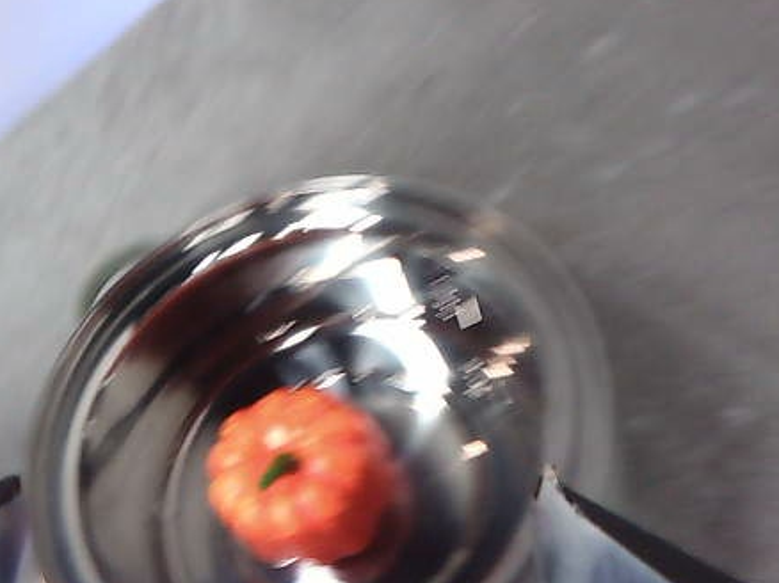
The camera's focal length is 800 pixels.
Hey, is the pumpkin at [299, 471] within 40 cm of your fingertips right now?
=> yes
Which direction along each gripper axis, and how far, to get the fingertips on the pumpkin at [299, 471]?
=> right: 0.8 cm, down: 9.8 cm, forward: 17.5 cm
